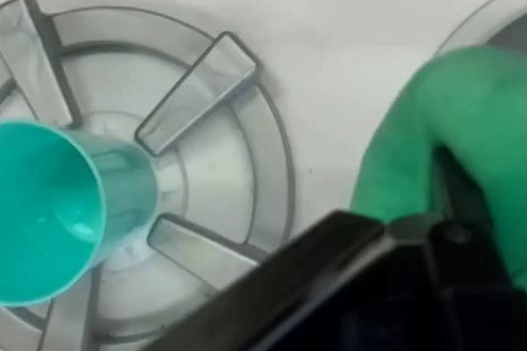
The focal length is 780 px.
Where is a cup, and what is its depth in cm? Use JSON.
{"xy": [41, 193], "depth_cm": 27.1}
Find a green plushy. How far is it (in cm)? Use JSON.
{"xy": [482, 105], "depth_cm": 16.3}
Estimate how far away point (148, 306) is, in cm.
28.9
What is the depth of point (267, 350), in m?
0.10
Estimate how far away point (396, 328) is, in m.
0.12
